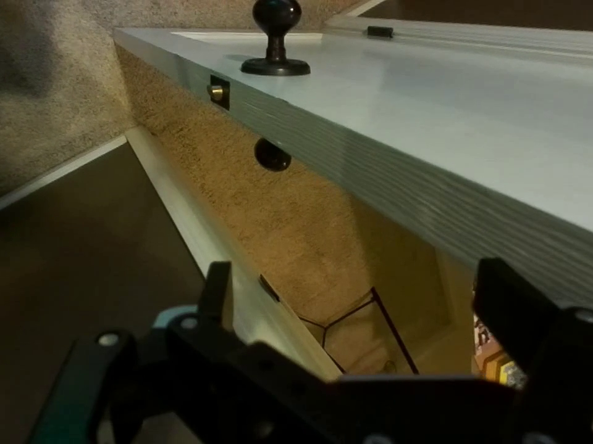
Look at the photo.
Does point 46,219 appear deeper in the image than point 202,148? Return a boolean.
false

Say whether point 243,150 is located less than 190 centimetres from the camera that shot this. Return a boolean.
true

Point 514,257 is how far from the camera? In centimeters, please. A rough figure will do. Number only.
18

